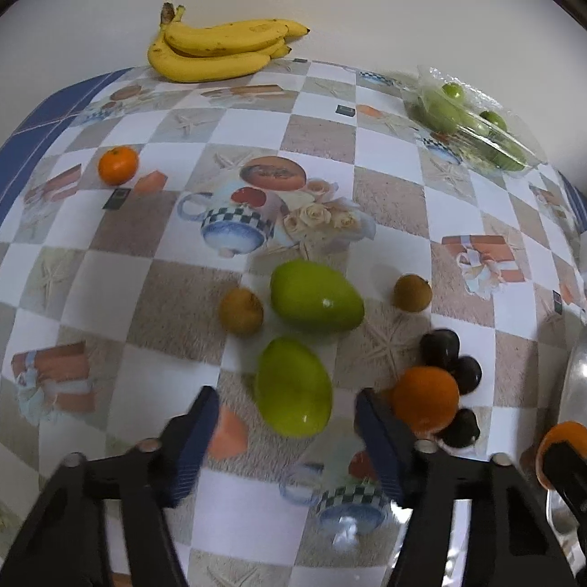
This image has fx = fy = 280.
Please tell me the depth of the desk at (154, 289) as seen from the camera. 6.8 inches.
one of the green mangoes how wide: 1.6 inches.
